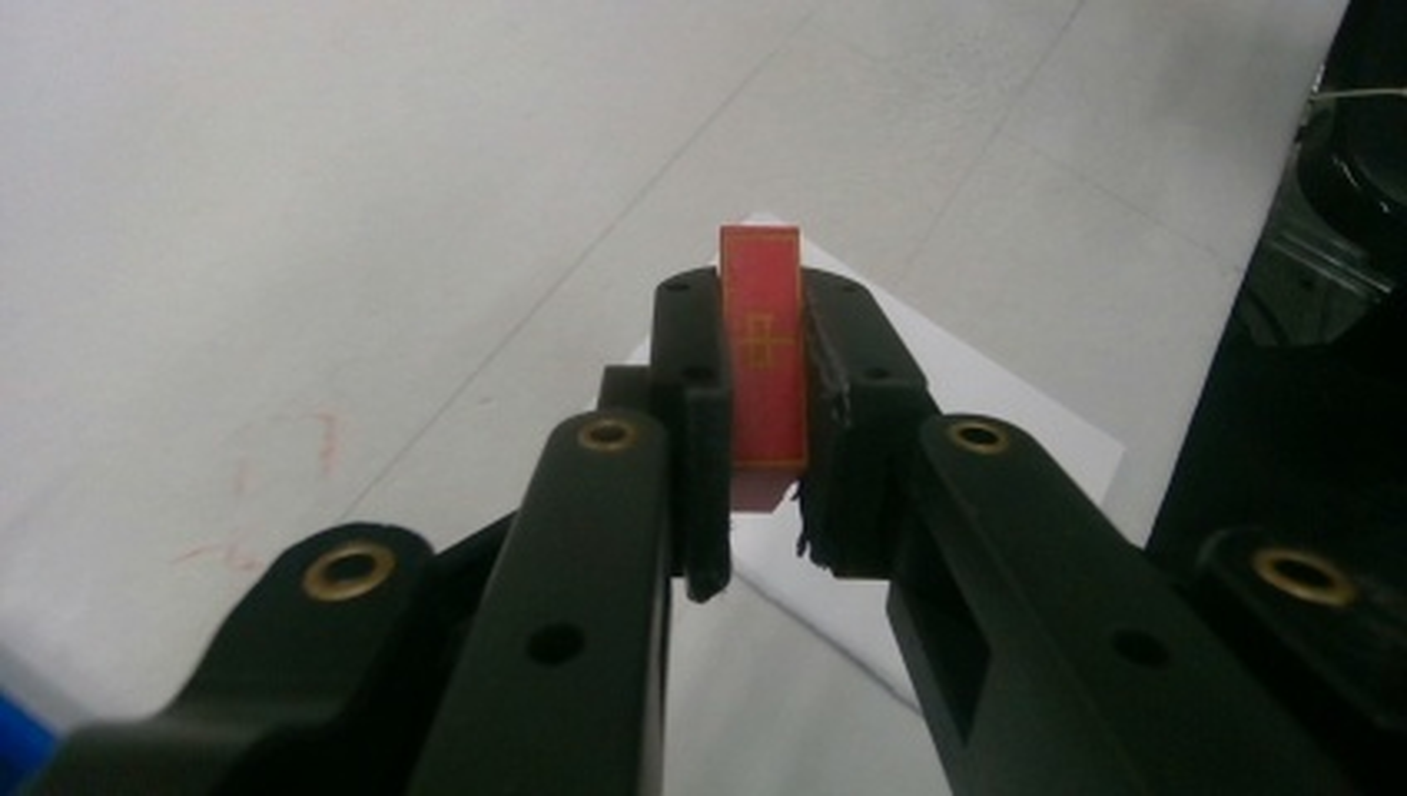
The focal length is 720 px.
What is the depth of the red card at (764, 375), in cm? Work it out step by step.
True size ~ 4.3 cm
Edges: (757, 226), (772, 508)
Size in the image = sqrt((772 - 757)**2 + (508 - 226)**2) = 282 px
Depth = focal length * true size / size in the image = 720 * 4.3 / 282 = 11.0 cm
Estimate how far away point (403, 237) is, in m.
0.238
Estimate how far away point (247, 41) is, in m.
0.265
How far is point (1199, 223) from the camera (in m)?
0.281
